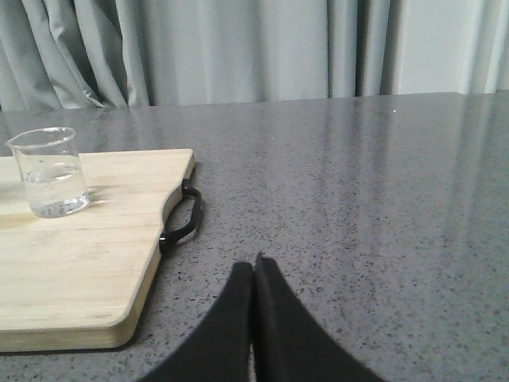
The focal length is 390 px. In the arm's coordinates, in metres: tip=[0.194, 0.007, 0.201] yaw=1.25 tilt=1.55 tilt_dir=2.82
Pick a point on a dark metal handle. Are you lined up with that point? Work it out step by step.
Dark metal handle: at (169, 239)
Spot straight below the gripper: below the image
Gap right in the image ≈ -0.068 m
Gap up in the image ≈ 0.153 m
Image right, in the arm's axes = (cos(yaw), sin(yaw)) = (cos(1.25), sin(1.25)) = (0.315, 0.949)
Image up, in the arm's axes = (-sin(yaw), cos(yaw)) = (-0.949, 0.315)
Move = gap right × image right + gap up × image up = -0.068 × (0.315, 0.949) + 0.153 × (-0.949, 0.315) = (-0.167, -0.016) m
Target = tip + move = (0.194, 0.007) + (-0.167, -0.016) = (0.027, -0.009) m
Length of the move = √((-0.167)² + (-0.016)²) = 0.168 m
Lined up (within 0.02 m)? 0.168 ≥ 0.02, so no
